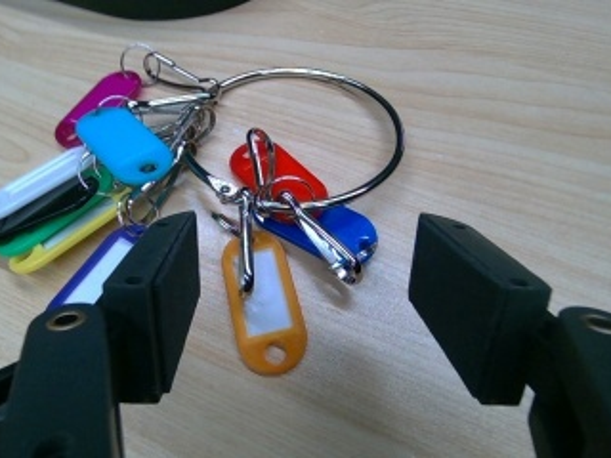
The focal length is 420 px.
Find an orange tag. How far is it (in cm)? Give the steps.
Location: (266, 312)
Edge pixels: (231, 311), (295, 295)
Apparent span = √((295 - 231)² + (311 - 295)²) = 66 px
Actual span ≈ 2.1 cm
Depth = focal length · actual span / apparent span = 420 · 2.1 / 66 = 13.4 cm
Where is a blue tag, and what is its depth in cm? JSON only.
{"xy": [123, 144], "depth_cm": 14.7}
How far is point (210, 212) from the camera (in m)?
0.15
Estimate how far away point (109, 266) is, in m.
0.14
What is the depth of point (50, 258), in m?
0.14
